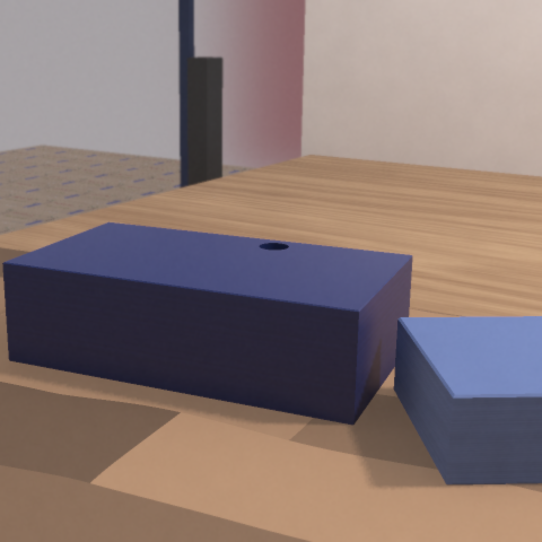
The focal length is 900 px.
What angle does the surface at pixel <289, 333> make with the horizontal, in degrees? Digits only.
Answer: 90
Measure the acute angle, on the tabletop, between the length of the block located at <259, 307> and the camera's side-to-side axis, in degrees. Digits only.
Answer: 21
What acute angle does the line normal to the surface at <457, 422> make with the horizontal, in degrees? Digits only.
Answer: 0
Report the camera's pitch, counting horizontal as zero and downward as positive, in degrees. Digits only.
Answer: 16
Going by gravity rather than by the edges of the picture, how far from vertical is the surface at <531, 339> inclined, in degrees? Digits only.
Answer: 90
